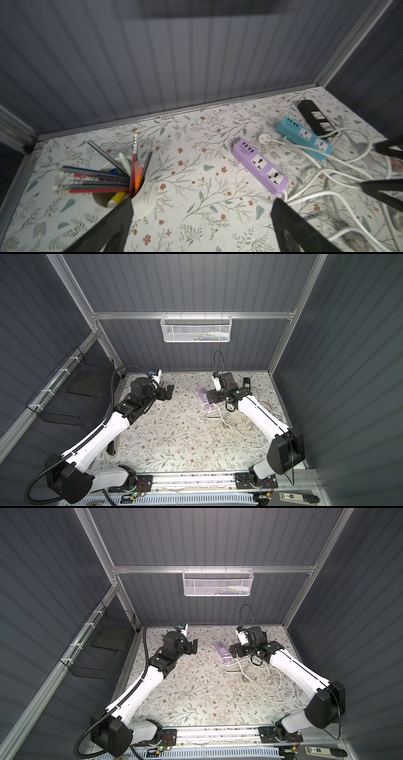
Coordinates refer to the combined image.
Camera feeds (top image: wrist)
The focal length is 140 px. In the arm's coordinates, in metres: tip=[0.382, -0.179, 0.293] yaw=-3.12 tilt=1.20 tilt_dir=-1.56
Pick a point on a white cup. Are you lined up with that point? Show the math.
White cup: pixel (144, 196)
Where the gripper would land if lowered vertically: (197, 242)
Error right in the image ≈ -0.105 m
Error up in the image ≈ 0.060 m
Image right, in the arm's axes = (cos(yaw), sin(yaw)) = (cos(-3.12), sin(-3.12)) = (-1.000, -0.022)
Image up, in the arm's axes = (-sin(yaw), cos(yaw)) = (0.022, -1.000)
Move = error right × image right + error up × image up = -0.105 × (-1.000, -0.022) + 0.060 × (0.022, -1.000) = (0.106, -0.058) m
Target = tip + move = (0.382, -0.179) + (0.106, -0.058) = (0.488, -0.237) m
Length of the move = √(0.106² + (-0.058)²) = 0.121 m
Lined up (within 0.02 m)? 0.121 ≥ 0.02, so no
